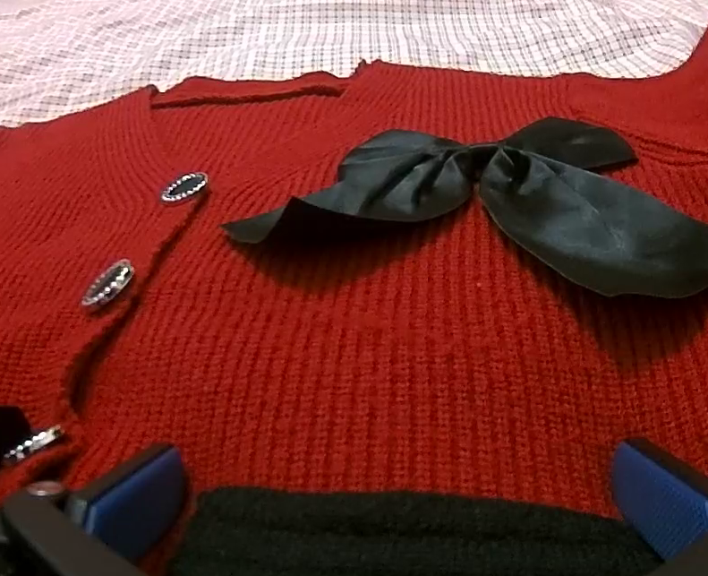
**Report the depth value at the point at (508, 107). Answer in centimeters.**
30.0 centimeters

**Point to the black hem, then give the depth in centimeters.**
(407, 546), 11.0 centimeters

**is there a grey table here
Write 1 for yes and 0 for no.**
0

**Do you have the bow in sight? Write 1 for yes and 0 for no.**
1

**What is the depth value of the point at (163, 47), in centimeters?**
46.0 centimeters

